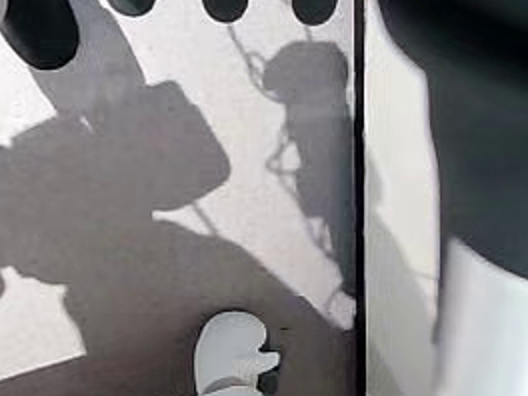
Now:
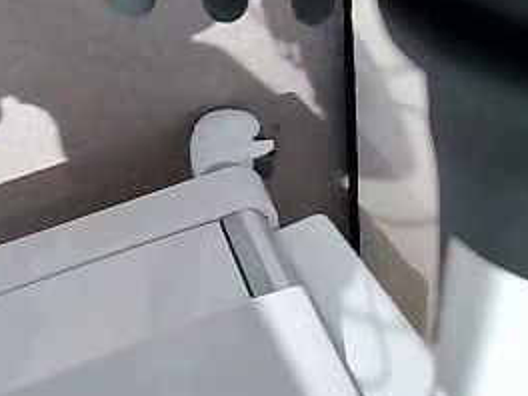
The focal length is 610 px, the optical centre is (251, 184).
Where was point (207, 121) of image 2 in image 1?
[213, 326]
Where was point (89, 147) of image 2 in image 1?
[94, 346]
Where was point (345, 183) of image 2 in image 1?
[353, 391]
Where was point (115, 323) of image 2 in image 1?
out of view
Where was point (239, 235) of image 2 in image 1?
out of view
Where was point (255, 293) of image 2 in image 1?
out of view
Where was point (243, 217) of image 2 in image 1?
out of view
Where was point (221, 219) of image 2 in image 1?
out of view
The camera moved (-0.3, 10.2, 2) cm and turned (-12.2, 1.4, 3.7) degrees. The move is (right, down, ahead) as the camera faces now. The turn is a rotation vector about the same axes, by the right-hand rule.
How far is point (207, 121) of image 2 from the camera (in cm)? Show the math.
Match in image 1: (213, 326)
Lens distortion: small
Corrected for the turn = (213, 326) rotated by (12.2, -1.4, -3.7) degrees = (204, 196)
Disparity in y = 196 - 121 = 75 px
Pixels from centre = 196 - 184 = 12 px
Depth = (focal length * move down - pixels from centre * move ahead) / disparity = (610 * 10.2 - 12 * 2) / 75 = (6222 - 24) / 75 = 6198 / 75 = 82.6 cm
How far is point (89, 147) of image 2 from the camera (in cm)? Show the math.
Match in image 1: (94, 346)
Lens distortion: small
Corrected for the turn = (94, 346) rotated by (12.2, -1.4, -3.7) degrees = (90, 223)
Disparity in y = 223 - 147 = 76 px
Pixels from centre = 223 - 184 = 39 px
Depth = (focal length * move down - pixels from centre * move ahead) / disparity = (610 * 10.2 - 39 * 2) / 76 = (6222 - 78) / 76 = 6144 / 76 = 80.8 cm
